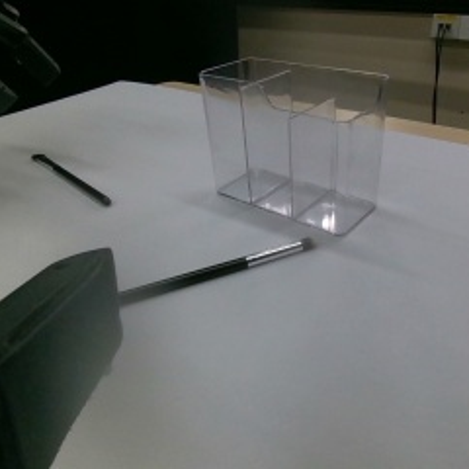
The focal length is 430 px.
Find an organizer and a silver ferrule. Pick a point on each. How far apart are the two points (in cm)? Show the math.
Organizer: pixel (299, 184), depth ~ 30.0 cm
Silver ferrule: pixel (294, 249), depth ~ 28.9 cm
Offset in the image plane ~ 4.5 cm
Depth offset = 30.0 - 28.9 = 1.1 cm
Total distance = sqrt(offset in the image plane**2 + depth offset**2) = sqrt(4.5**2 + 1.1**2) = 4.6 cm
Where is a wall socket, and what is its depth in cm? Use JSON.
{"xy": [468, 26], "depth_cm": 129.2}
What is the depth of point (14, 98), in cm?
33.4
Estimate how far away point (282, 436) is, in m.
0.181
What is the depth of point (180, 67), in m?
1.276
